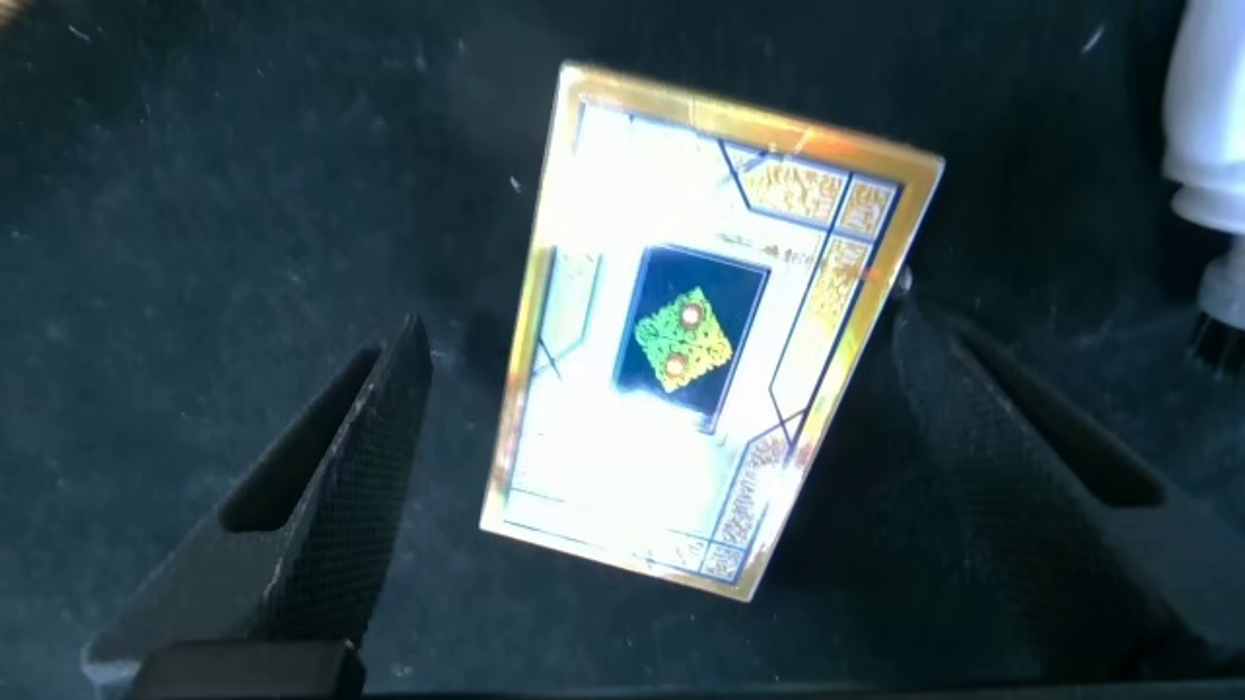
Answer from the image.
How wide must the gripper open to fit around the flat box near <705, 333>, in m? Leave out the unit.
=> 0.059
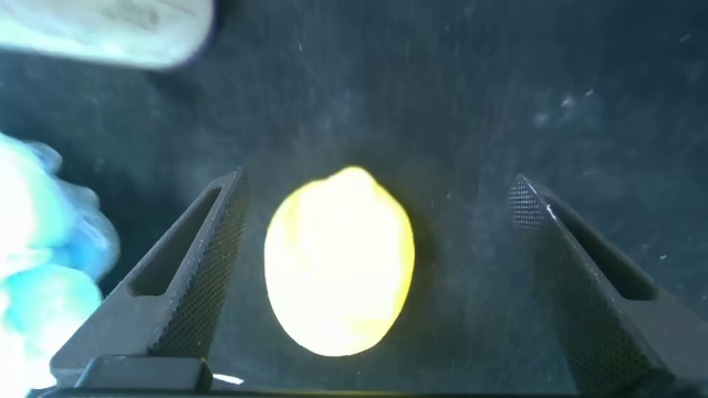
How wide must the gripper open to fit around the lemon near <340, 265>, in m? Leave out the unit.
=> 0.060
